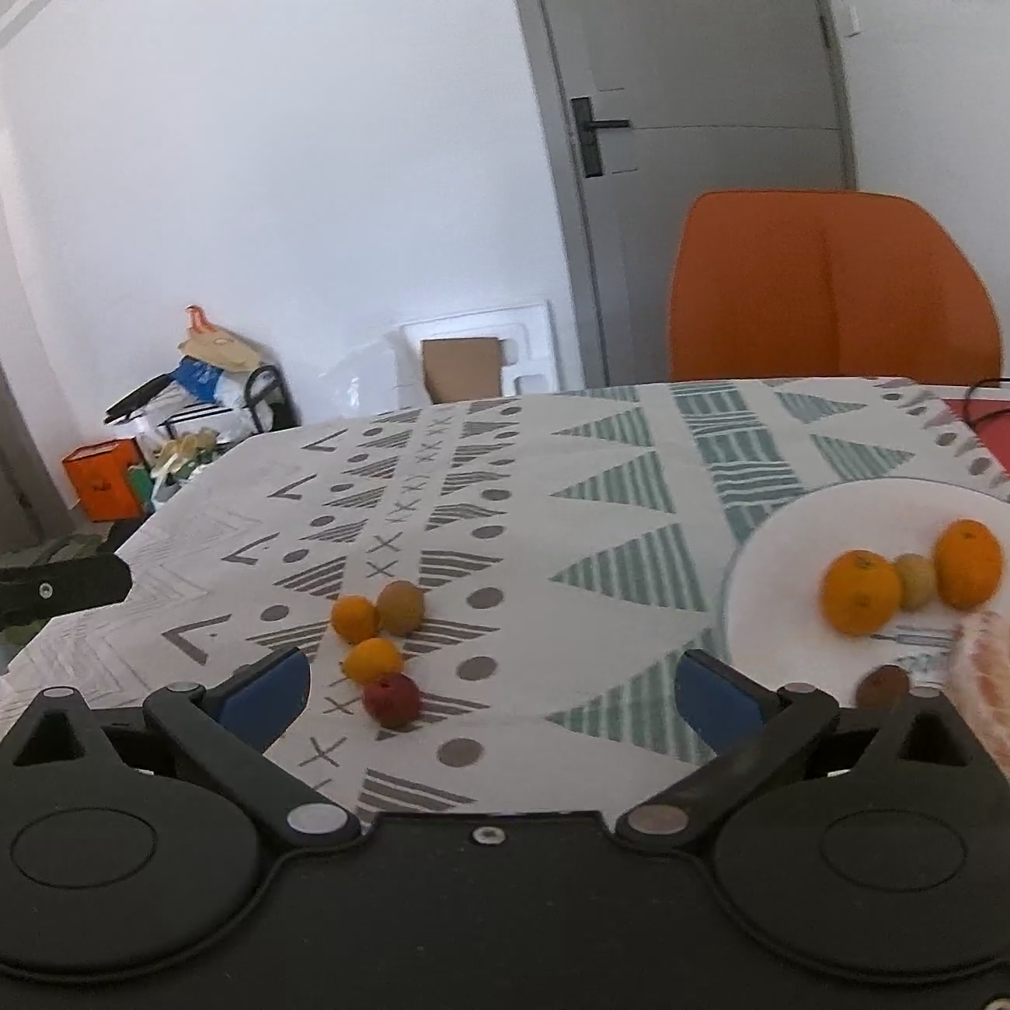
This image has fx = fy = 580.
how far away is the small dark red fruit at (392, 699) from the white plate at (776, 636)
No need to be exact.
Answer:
about 6 inches
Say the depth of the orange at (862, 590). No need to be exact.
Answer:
about 8 inches
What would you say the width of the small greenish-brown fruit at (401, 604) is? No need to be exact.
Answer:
about 1 inch
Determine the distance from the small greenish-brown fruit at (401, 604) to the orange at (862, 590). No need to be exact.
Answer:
about 9 inches
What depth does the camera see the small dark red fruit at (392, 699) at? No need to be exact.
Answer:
about 9 inches
